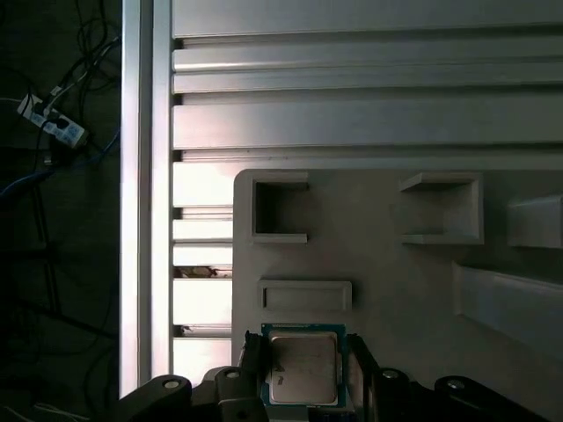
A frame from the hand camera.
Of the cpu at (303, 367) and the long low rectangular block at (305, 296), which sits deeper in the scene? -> the long low rectangular block
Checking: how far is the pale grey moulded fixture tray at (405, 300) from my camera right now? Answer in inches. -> about 8.7 inches
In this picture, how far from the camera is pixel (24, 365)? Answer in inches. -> about 43.4 inches
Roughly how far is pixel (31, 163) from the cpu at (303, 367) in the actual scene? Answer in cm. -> about 124.0 centimetres
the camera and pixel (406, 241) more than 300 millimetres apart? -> no
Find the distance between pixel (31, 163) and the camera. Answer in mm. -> about 1073 millimetres
